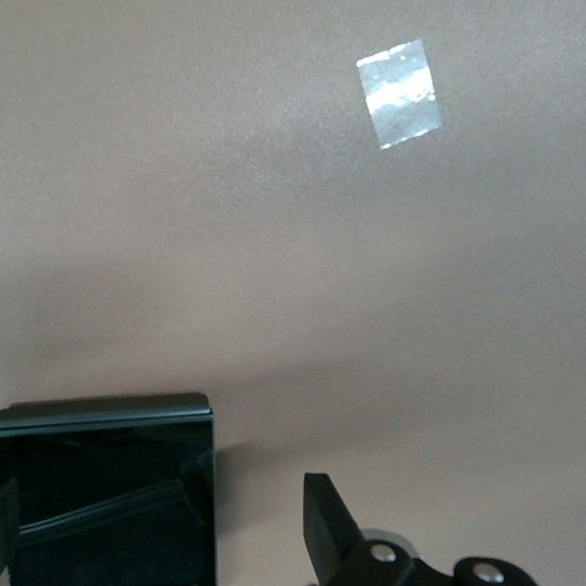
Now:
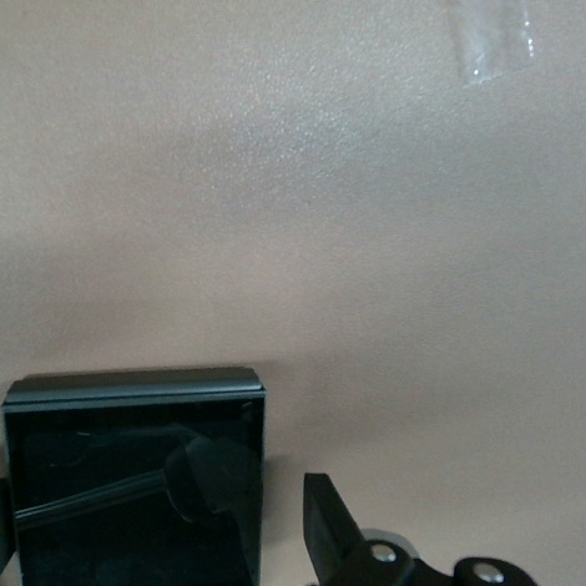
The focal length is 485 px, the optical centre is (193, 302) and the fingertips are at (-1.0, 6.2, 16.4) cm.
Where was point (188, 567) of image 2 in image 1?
[153, 569]
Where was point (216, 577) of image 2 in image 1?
[178, 577]
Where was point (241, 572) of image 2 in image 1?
[200, 573]
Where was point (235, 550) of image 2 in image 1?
[194, 553]
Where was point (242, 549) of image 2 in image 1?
[200, 552]
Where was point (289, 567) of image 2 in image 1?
[247, 568]
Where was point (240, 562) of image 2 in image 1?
[199, 564]
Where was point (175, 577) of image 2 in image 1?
[142, 577]
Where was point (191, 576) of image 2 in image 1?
[156, 576]
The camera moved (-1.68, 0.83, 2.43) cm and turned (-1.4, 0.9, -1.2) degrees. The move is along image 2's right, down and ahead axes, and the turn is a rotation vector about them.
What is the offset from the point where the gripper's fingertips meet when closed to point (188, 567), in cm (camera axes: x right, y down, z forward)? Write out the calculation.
Match in image 1: (153, 569)
Lens distortion: small
Corrected for the turn = (153, 569) rotated by (1.4, -0.9, 1.2) degrees = (140, 553)
Shift in x = 140 - 188 = -48 px
Pixels from centre = 140 - 193 = -53 px
Depth = (focal length · move right - pixels from centre · move ahead) / shift = (485 · (-1.68) - (-53) · 2.43) / (-48) = (-814.8 - (-128.79)) / (-48) = -686.01 / (-48) = 14.3 cm
Right of the camera = (x - centre x) · depth / focal length = (188 - 193) · 14.3 / 485 = -0.1 cm
Down from the camera = (y - centre y) · depth / focal length = (567 - 302) · 14.3 / 485 = 7.8 cm
From the fingertips = (right, down, depth) - fingertips = (-0.1, 7.8, 14.3) - (-1.0, 6.2, 16.4) = (0.9, 1.6, -2.1) cm
Would closing now pinch that exact spot? maybe
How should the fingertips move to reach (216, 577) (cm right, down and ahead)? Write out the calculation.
Match in image 1: (178, 577)
Lens distortion: small
Corrected for the turn = (178, 577) rotated by (1.4, -0.9, 1.2) degrees = (165, 561)
Shift in x = 165 - 216 = -51 px
Pixels from centre = 165 - 193 = -28 px
Depth = (focal length · move right - pixels from centre · move ahead) / shift = (485 · (-1.68) - (-28) · 2.43) / (-51) = (-814.8 - (-68.04)) / (-51) = -746.76 / (-51) = 14.6 cm
Right of the camera = (x - centre x) · depth / focal length = (216 - 193) · 14.6 / 485 = 0.7 cm
Down from the camera = (y - centre y) · depth / focal length = (577 - 302) · 14.6 / 485 = 8.3 cm
From the fingertips = (right, down, depth) - fingertips = (0.7, 8.3, 14.6) - (-1.0, 6.2, 16.4) = (1.7, 2.1, -1.8) cm
Would closing now pinch that exact spot? no
